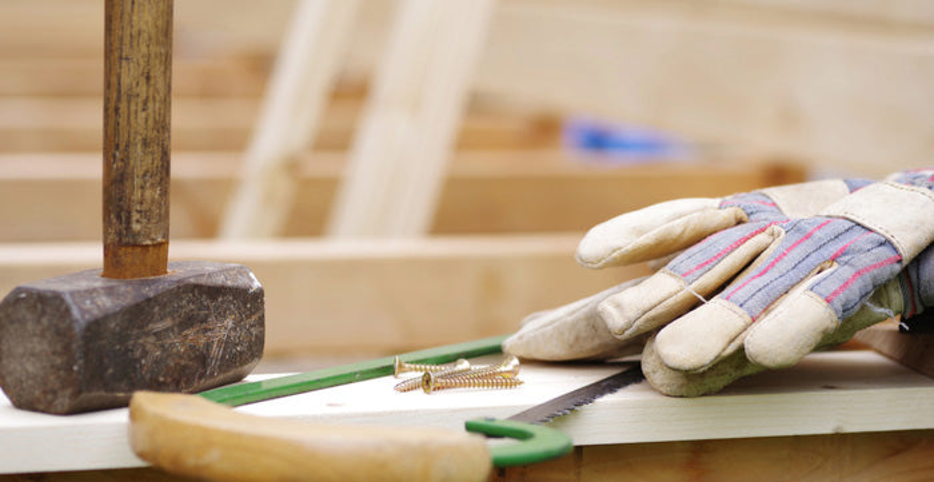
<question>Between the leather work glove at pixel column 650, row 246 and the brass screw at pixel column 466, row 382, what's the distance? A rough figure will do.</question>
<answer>roughly 0.10 meters</answer>
